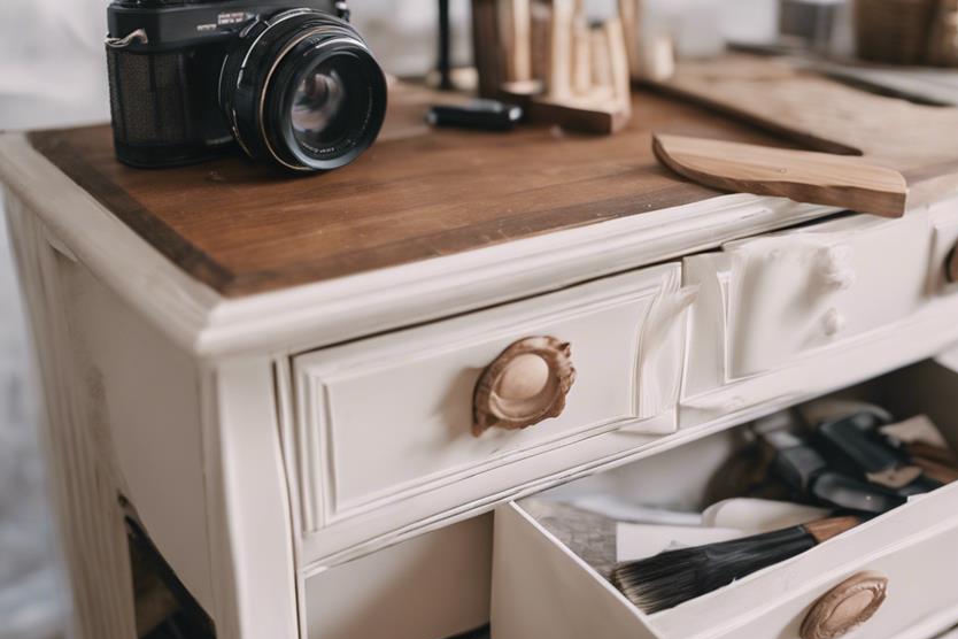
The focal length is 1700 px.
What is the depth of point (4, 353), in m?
1.026
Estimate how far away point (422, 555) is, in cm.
86.4
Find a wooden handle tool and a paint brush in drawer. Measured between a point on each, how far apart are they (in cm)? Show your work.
Wooden handle tool: at (786, 174), depth ≈ 85.8 cm
Paint brush in drawer: at (717, 563), depth ≈ 87.2 cm
Offset in the image plane ≈ 20.2 cm
Depth offset = 87.2 − 85.8 = 1.4 cm
Distance = √(offset in the image plane² + depth offset²) = √(20.2² + 1.4²) = 20.2 cm
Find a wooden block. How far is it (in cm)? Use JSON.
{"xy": [579, 115], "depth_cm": 97.1}
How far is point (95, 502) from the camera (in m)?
0.935
